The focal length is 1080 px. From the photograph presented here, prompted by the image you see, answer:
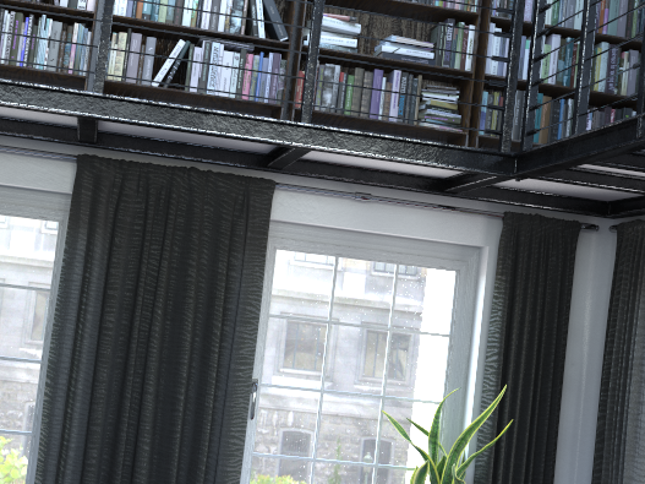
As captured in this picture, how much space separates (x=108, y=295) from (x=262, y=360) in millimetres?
864

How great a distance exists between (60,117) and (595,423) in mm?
3047

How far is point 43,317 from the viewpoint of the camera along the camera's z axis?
515cm

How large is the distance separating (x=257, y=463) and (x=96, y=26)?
226 centimetres

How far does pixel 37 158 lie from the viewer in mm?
5034

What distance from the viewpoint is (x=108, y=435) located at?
16.3 feet

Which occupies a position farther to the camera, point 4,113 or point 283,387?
point 283,387

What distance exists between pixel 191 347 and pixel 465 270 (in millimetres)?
1485

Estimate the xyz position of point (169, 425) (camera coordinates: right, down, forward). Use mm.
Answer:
(-708, 848, 4996)

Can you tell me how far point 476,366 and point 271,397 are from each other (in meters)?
1.04

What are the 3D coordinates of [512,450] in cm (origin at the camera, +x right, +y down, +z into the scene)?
(92, 101, 533)

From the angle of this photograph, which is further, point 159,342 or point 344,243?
point 344,243

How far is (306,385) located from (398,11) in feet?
6.22

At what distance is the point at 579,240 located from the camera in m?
5.59

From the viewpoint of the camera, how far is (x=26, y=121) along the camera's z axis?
498cm

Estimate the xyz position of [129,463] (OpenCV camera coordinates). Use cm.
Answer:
(-89, 102, 499)

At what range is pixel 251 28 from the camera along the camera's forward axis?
198 inches

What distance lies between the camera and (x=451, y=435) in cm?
554

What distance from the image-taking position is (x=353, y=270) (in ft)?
18.0

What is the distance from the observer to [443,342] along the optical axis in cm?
557

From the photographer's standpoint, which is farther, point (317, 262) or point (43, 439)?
point (317, 262)
